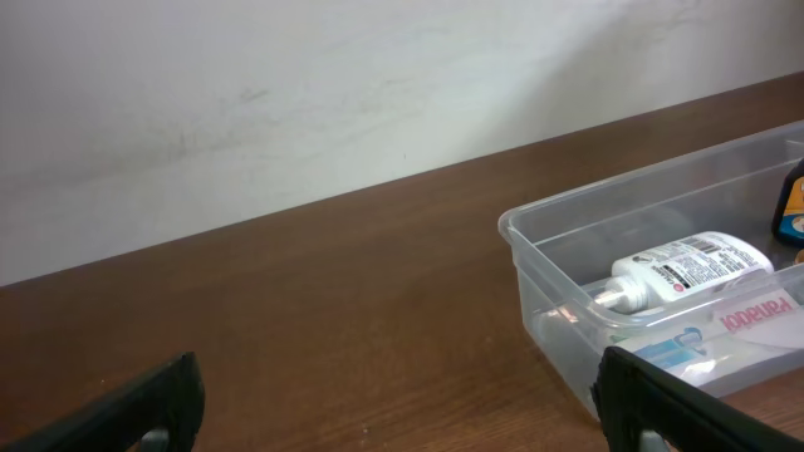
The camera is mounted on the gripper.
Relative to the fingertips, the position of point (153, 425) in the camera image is lower.
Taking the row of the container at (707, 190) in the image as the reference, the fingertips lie below it.
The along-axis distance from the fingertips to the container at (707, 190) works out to 25 cm.
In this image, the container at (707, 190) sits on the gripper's right.
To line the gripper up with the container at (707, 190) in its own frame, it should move 26 cm to the right and 5 cm down.
